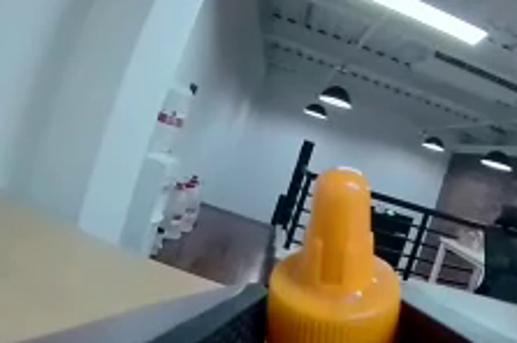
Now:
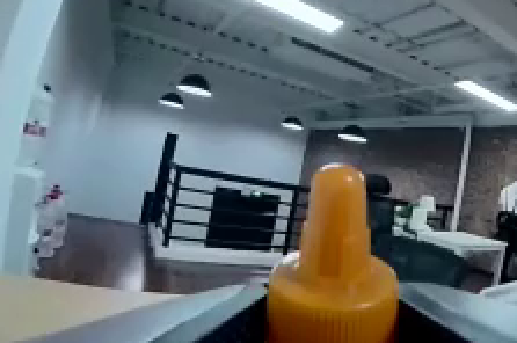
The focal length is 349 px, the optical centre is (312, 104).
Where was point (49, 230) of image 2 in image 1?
[179, 215]
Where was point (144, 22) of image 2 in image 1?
[293, 34]
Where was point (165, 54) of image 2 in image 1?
[313, 66]
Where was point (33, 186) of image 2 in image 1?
[163, 171]
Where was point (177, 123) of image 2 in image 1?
[318, 133]
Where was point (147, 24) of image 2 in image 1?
[295, 36]
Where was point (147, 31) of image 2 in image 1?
[295, 43]
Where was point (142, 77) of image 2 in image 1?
[290, 87]
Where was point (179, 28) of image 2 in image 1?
[325, 41]
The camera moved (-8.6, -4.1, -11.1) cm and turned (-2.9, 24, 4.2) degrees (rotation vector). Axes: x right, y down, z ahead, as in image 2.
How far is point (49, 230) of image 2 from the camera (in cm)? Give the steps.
Match in image 1: (179, 215)
Lens distortion: too large to triangulate
Depth by eye ≈ 242.9 cm
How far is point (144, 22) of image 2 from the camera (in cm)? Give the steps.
Match in image 1: (293, 34)
Lens distortion: too large to triangulate
Depth by eye ≈ 437.8 cm
